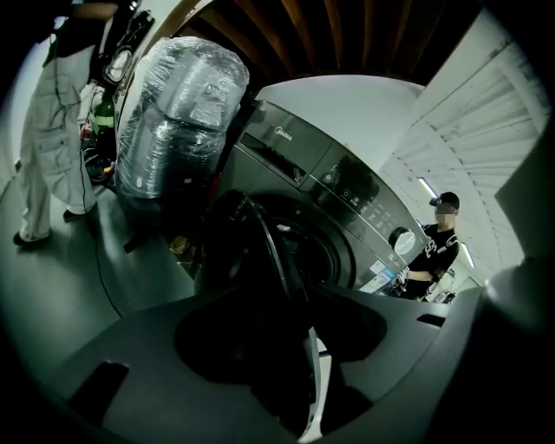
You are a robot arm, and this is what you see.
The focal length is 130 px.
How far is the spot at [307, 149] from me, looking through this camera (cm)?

25.3

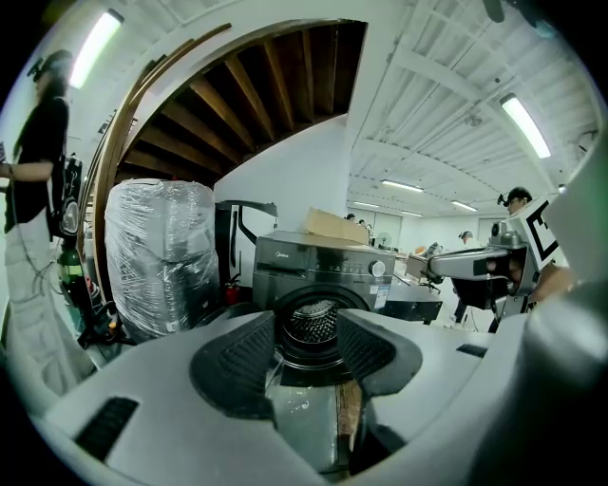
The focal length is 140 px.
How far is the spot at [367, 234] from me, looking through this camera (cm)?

120.5

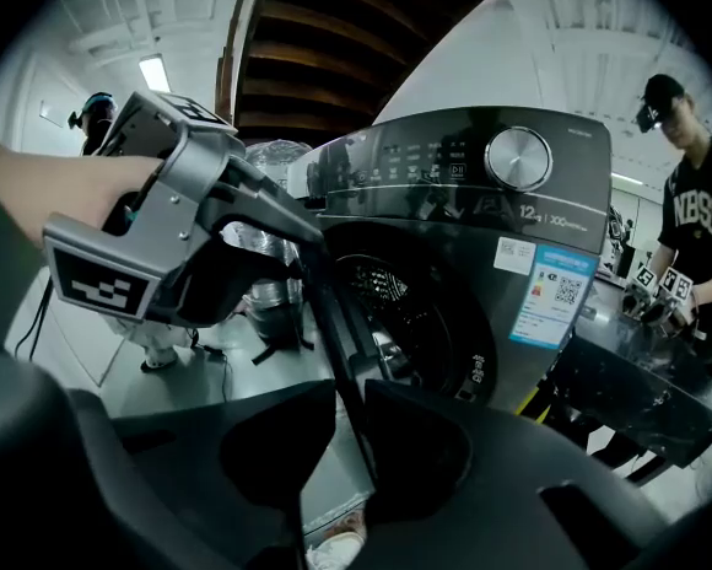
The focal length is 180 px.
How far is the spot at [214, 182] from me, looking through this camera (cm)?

7.7

